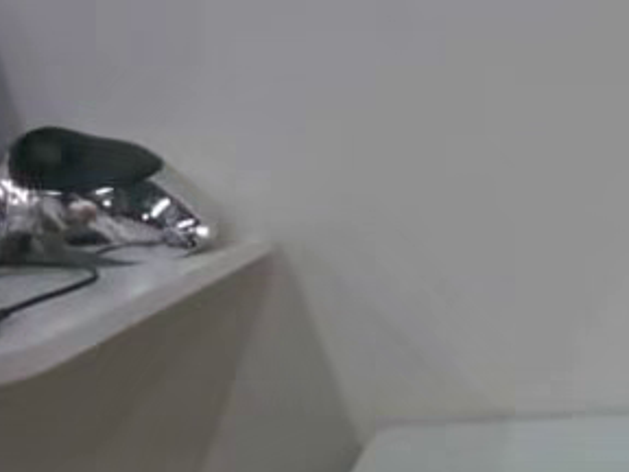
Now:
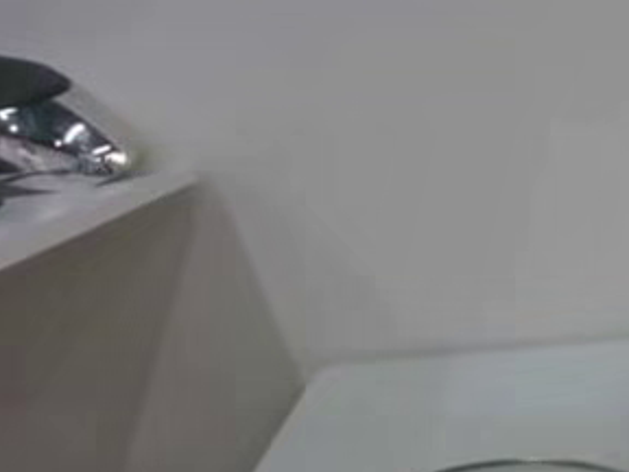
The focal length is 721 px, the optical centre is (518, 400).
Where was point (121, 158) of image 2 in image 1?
[203, 231]
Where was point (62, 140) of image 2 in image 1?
[149, 214]
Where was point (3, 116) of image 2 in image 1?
[100, 194]
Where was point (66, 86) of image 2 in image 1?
[158, 166]
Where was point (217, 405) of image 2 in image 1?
[278, 462]
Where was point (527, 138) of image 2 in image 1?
[588, 215]
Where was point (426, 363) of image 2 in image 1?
[483, 429]
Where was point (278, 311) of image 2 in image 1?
[341, 374]
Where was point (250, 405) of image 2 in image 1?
[309, 463]
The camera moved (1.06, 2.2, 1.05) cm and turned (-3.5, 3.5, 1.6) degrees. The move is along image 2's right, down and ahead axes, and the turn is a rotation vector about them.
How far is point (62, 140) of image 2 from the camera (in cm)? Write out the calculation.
Match in image 1: (149, 214)
Lens distortion: too large to triangulate
Estimated depth ≈ 57.0 cm
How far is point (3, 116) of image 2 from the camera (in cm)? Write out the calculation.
Match in image 1: (100, 194)
Lens distortion: too large to triangulate
Estimated depth ≈ 55.3 cm
